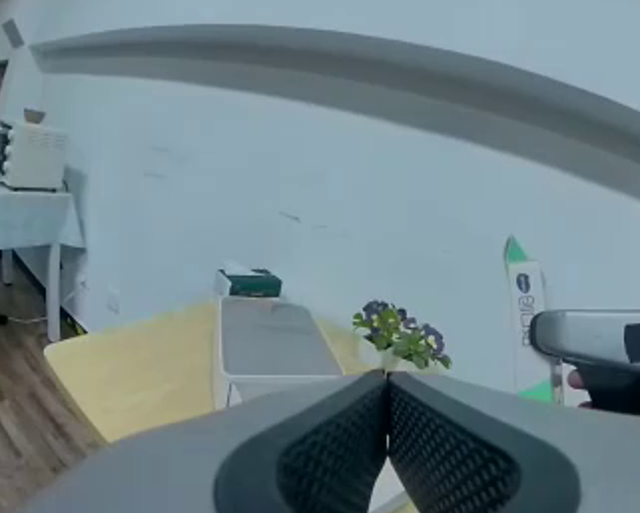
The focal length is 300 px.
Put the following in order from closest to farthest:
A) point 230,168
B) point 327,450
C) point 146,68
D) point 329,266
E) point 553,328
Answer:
point 327,450 < point 553,328 < point 329,266 < point 230,168 < point 146,68

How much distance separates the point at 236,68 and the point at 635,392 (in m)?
1.151

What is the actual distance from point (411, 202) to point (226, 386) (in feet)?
1.946

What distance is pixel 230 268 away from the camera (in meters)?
0.797

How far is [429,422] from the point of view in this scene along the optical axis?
80 mm

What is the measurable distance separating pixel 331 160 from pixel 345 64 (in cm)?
28.6

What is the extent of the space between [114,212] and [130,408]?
1076 mm

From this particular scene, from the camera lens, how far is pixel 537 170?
24.11 inches

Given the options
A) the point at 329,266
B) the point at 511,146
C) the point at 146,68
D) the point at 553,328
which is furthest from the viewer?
the point at 146,68

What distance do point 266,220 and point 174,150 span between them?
0.472m

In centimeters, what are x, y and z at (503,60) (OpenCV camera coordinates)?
(37.4, -41.4, 47.8)

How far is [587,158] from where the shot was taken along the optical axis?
55.5 centimetres

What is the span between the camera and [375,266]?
80.7 centimetres

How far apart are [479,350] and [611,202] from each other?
53.7 cm

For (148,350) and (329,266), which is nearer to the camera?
(148,350)

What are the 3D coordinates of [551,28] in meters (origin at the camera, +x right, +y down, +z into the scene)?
(0.484, -0.496, 0.421)

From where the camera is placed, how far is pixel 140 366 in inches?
19.15

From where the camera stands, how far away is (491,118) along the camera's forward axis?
0.637 metres

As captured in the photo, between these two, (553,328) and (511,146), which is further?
(511,146)

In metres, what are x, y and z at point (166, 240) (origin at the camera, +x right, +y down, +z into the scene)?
(-0.570, -0.052, 1.090)

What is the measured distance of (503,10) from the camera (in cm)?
45.6

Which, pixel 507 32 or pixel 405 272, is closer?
pixel 507 32

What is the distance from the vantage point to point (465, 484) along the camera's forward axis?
0.065 metres
